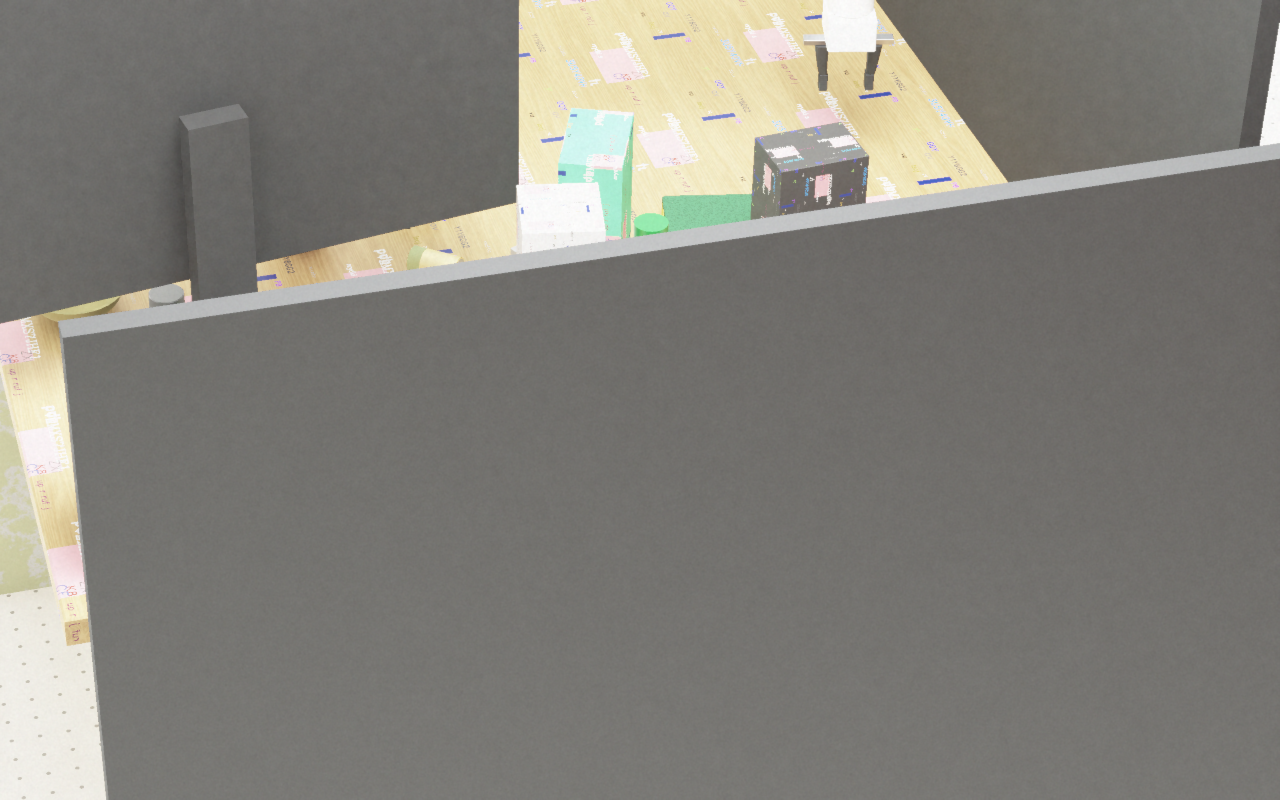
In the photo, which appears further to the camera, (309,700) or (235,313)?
(309,700)

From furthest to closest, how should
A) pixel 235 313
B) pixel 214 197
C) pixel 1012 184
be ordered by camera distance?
pixel 214 197
pixel 1012 184
pixel 235 313

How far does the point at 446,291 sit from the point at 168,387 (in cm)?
19.8

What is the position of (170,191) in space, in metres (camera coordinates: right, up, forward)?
(-0.415, 0.184, 2.839)

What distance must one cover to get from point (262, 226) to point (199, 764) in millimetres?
688

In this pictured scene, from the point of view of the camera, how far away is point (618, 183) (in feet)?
9.753

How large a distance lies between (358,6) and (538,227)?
0.250 metres

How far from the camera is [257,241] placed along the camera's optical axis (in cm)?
291.1

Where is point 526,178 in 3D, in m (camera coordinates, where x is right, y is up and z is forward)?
(-0.115, 0.224, 3.254)

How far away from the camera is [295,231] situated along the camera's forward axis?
9.591 ft

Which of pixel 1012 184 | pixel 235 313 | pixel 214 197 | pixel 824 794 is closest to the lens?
pixel 235 313

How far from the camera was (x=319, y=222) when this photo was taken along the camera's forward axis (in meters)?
2.930

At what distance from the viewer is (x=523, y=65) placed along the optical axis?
343.6 centimetres

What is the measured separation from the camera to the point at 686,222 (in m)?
3.150

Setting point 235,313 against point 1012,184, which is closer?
point 235,313

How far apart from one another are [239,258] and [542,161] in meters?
0.492

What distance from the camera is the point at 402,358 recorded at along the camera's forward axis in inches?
86.73

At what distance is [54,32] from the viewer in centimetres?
270.0

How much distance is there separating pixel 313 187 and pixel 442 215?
140 millimetres

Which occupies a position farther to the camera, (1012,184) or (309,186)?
(309,186)

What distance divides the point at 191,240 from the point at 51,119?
183 mm

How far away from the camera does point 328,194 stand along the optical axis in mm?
2917

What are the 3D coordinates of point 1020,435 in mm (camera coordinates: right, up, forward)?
(286, -27, 2413)
